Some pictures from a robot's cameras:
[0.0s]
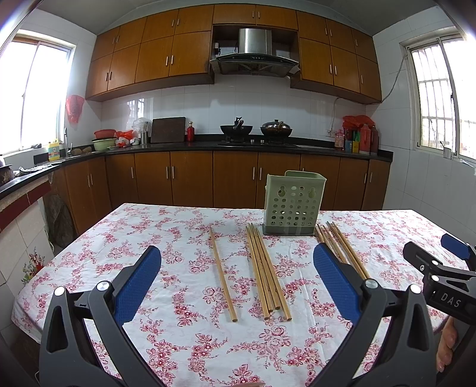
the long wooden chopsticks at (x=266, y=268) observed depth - 1 foot
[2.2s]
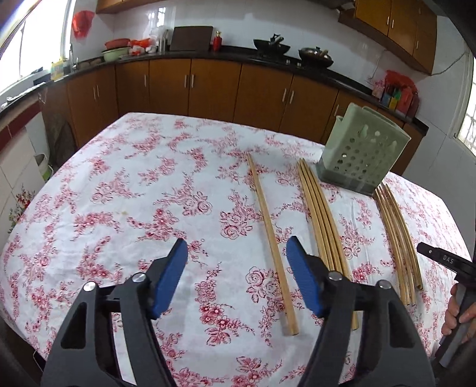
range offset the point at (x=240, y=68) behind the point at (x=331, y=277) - 3 feet
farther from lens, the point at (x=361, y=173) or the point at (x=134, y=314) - the point at (x=361, y=173)
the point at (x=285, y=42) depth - 4 feet
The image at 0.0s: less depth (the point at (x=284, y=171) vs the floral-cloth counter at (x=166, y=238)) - the floral-cloth counter at (x=166, y=238)
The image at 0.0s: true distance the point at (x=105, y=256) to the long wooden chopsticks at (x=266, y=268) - 1 foot
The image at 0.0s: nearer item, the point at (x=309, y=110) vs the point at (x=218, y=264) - the point at (x=218, y=264)
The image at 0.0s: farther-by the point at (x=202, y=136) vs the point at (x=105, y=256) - 6 feet
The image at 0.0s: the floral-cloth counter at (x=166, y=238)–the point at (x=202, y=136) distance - 6 feet
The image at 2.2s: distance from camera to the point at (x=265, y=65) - 3 feet
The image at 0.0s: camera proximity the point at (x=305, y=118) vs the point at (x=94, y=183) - the point at (x=94, y=183)
